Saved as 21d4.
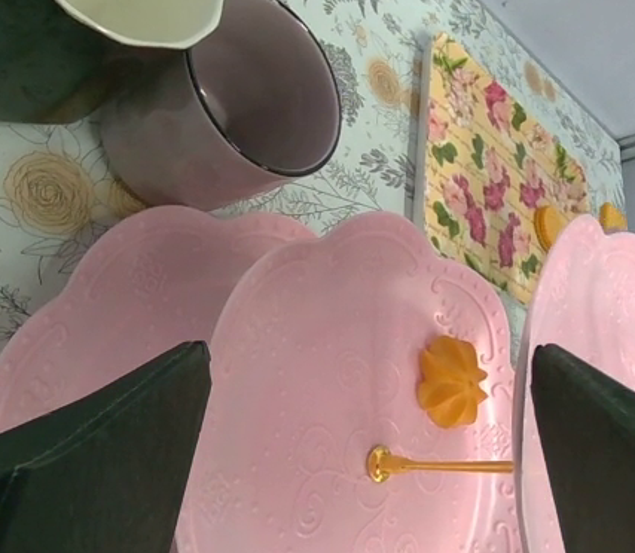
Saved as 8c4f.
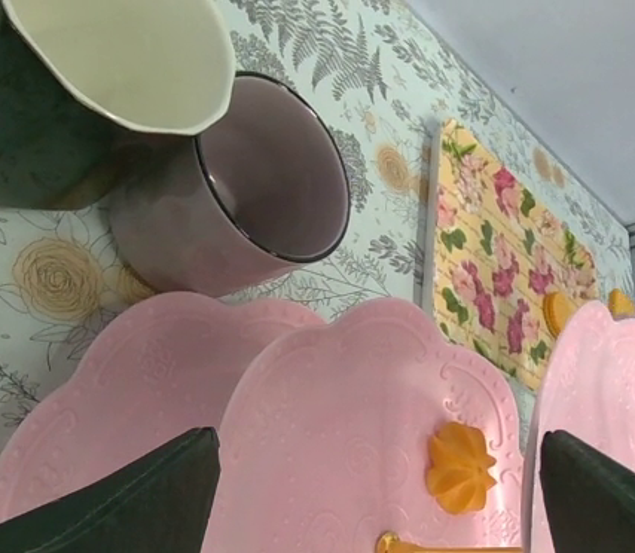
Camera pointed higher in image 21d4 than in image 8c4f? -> no
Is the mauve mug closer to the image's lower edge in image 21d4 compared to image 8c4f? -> no
